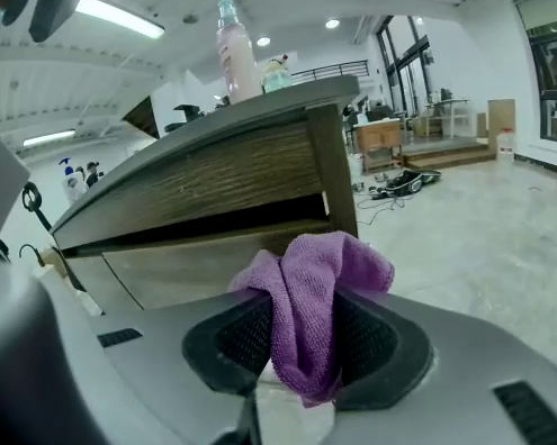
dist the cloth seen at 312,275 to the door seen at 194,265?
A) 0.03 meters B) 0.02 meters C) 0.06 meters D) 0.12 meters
D)
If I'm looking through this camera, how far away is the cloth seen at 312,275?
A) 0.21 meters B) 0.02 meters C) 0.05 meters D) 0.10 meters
D)
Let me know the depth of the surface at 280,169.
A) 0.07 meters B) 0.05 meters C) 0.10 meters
C)
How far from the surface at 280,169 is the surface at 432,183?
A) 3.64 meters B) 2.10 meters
B)
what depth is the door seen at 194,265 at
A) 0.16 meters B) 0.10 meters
A)
